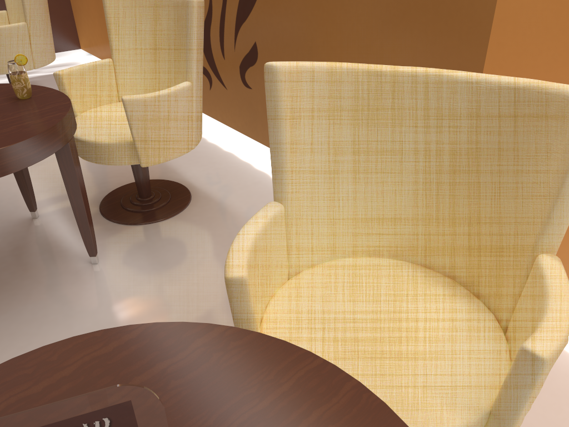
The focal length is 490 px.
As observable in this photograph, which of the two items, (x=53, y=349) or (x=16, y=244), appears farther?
(x=16, y=244)

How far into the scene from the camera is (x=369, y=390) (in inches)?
30.1

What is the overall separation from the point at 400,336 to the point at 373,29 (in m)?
1.38

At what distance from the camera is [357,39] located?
83.9 inches

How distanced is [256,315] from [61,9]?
4.96 m

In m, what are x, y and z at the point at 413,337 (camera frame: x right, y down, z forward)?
(0.30, 0.29, 1.15)

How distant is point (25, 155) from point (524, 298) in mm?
1556

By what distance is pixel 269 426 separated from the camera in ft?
2.34

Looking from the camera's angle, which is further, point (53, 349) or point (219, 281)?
point (219, 281)

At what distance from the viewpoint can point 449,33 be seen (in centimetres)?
178

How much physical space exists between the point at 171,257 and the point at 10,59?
230cm

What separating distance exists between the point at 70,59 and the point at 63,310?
163 inches

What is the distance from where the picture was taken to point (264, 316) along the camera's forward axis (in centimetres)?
122

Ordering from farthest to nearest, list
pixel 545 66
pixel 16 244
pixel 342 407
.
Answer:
pixel 16 244, pixel 545 66, pixel 342 407

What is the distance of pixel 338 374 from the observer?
2.59 ft

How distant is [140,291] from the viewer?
6.59ft

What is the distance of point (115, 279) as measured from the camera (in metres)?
2.07

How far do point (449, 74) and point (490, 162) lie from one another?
0.75 ft

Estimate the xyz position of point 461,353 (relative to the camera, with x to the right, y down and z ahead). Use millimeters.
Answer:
(397, 313, 1105)

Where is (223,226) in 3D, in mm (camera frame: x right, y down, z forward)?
(-301, 64, 2416)

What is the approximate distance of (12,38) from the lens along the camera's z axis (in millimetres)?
3416

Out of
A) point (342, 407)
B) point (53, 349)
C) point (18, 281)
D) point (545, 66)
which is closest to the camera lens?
point (342, 407)

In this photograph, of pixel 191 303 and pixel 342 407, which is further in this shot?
pixel 191 303
